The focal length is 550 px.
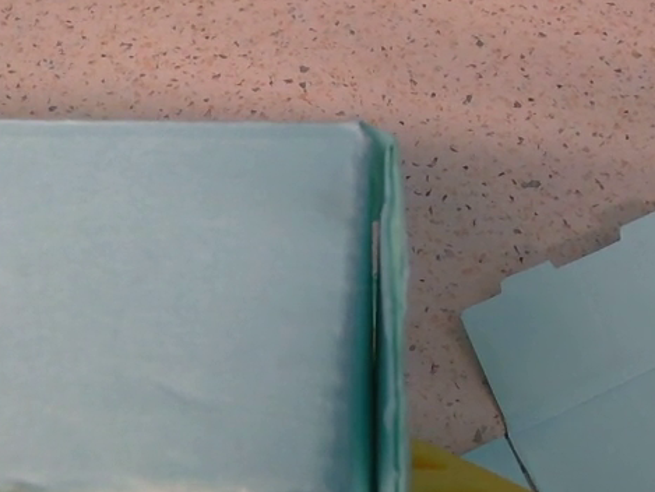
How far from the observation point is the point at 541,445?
166mm

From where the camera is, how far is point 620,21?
0.24m

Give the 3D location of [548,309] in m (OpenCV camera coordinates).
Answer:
(0.073, 0.021, 0.177)

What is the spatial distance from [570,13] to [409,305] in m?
0.16

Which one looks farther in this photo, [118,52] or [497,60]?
[118,52]

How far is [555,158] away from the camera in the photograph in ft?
0.69

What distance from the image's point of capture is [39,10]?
27.2cm

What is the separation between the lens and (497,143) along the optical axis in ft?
0.71

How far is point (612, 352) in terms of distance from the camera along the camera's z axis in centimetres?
17.5

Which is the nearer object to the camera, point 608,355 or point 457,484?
point 457,484

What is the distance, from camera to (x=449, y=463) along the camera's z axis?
0.257 ft

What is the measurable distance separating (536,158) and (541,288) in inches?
2.43

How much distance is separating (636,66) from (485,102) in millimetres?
69

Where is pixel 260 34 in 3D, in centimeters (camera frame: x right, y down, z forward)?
(-3.0, -9.6, 25.3)

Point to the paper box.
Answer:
(384, 344)

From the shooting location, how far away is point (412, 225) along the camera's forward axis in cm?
20.4

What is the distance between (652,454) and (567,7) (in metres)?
0.19

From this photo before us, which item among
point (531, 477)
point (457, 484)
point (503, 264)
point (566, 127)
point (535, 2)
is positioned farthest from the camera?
point (535, 2)
